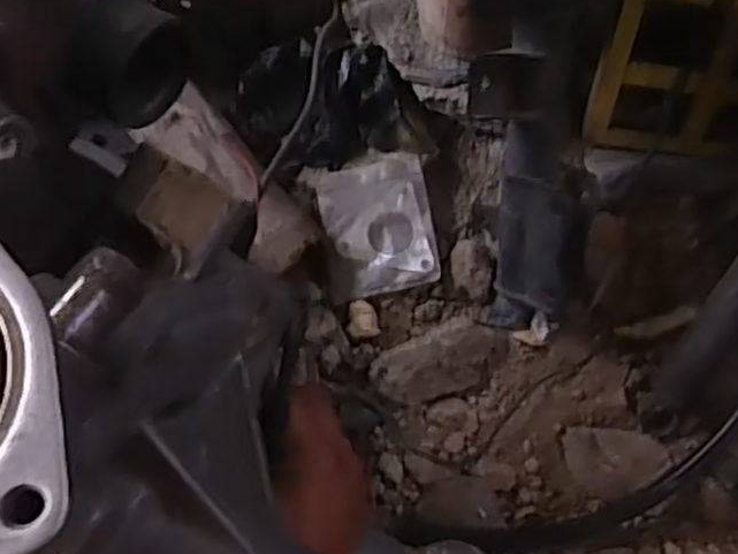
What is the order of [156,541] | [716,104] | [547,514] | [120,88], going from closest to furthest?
[156,541] → [120,88] → [547,514] → [716,104]

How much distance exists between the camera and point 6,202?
0.829 feet

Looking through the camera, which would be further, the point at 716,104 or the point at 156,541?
the point at 716,104

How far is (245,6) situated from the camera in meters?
0.804

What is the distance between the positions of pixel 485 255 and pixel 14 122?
0.567 meters

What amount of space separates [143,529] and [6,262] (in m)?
0.118

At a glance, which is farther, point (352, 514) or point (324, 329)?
point (324, 329)

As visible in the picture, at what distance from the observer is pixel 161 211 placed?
0.275 metres

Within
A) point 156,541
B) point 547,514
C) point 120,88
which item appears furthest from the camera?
point 547,514

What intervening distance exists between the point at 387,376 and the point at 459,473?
11.1 centimetres

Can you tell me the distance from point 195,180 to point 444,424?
47.7 cm

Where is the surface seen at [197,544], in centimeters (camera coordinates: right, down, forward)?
(-4.8, 7.8, 23.7)

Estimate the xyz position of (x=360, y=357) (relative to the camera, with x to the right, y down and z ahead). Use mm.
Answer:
(-3, 77, 745)

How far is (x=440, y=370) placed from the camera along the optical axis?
70.7cm

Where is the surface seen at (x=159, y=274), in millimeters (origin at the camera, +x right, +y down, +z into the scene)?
(-68, -1, 271)

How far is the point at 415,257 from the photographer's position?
75.7 cm

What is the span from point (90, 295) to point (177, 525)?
3.23 inches

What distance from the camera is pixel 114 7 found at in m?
0.333

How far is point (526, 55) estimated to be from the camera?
609 mm

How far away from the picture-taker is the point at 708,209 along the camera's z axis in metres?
0.761

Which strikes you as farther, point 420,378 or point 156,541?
point 420,378

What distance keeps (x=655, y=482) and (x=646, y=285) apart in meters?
0.196

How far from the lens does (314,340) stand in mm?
741
